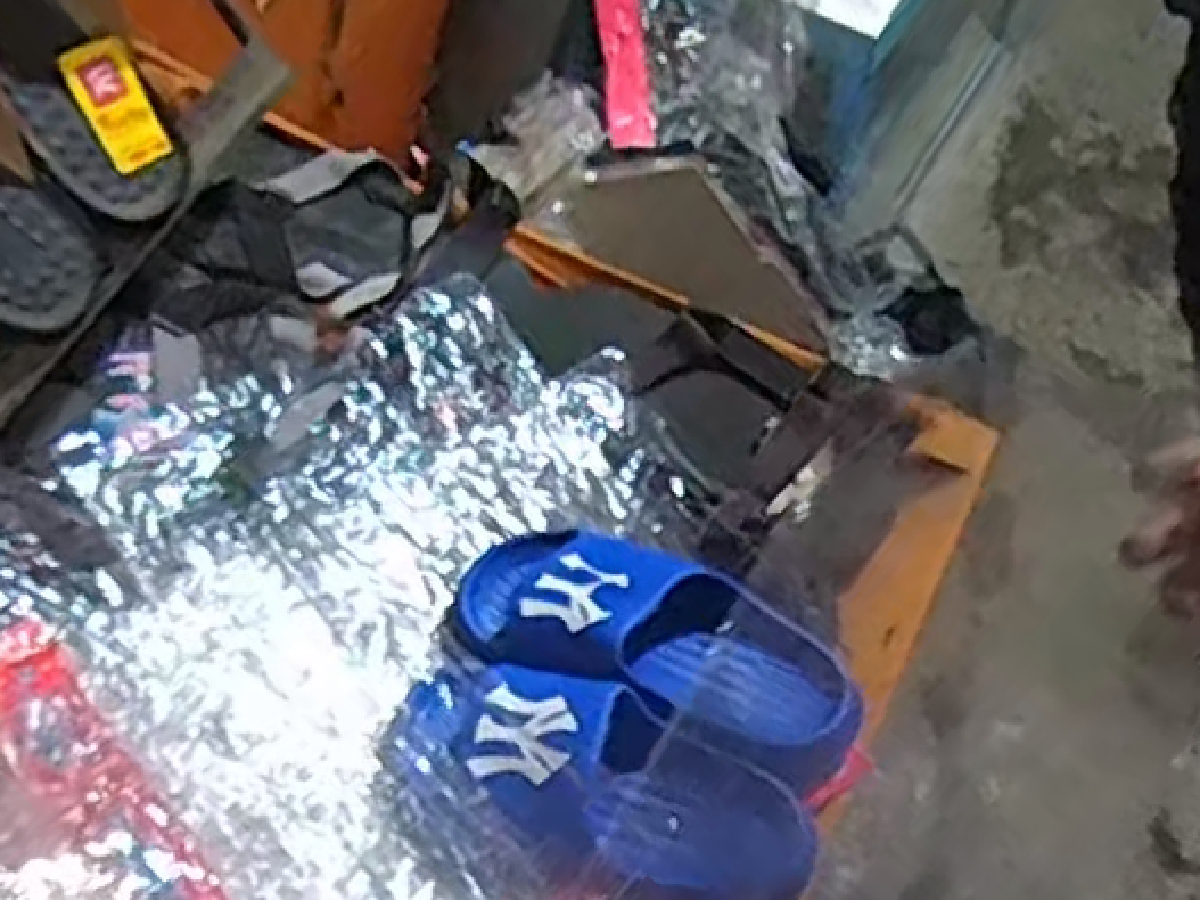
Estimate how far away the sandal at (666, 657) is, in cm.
71.8
